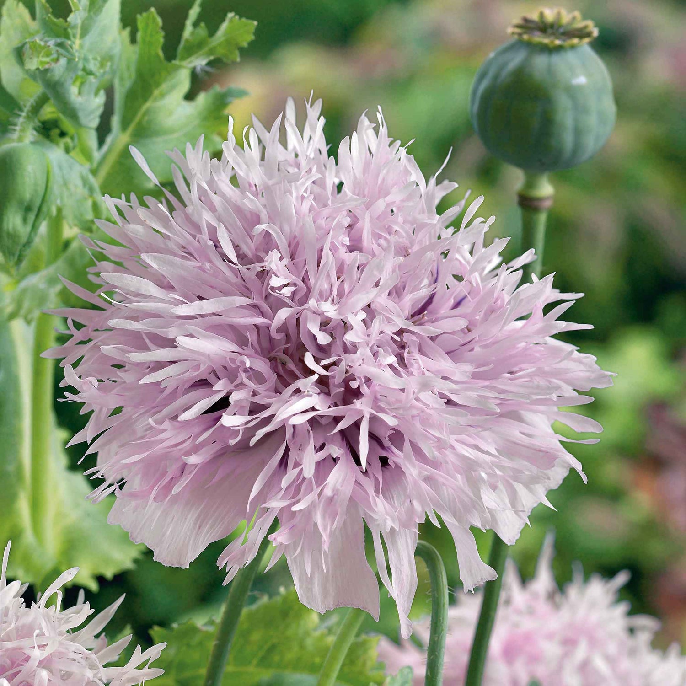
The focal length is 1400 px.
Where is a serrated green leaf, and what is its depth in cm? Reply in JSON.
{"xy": [165, 99], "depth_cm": 35.2}
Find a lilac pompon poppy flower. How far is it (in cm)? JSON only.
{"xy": [318, 364], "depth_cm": 26.5}
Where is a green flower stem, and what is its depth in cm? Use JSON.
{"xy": [44, 403], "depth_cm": 35.6}
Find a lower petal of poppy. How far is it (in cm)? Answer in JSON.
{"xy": [194, 507], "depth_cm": 26.6}
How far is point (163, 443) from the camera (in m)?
0.259
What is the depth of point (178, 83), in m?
0.352
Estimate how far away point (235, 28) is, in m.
0.328
